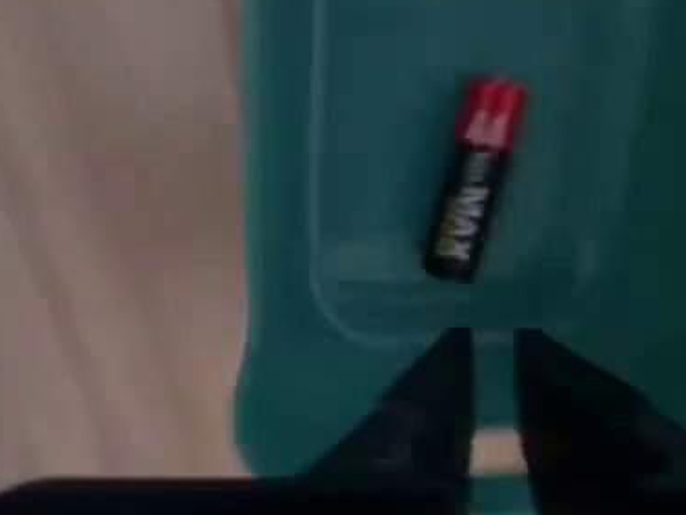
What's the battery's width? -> approx. 1.4 cm
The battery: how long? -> approx. 5.0 cm
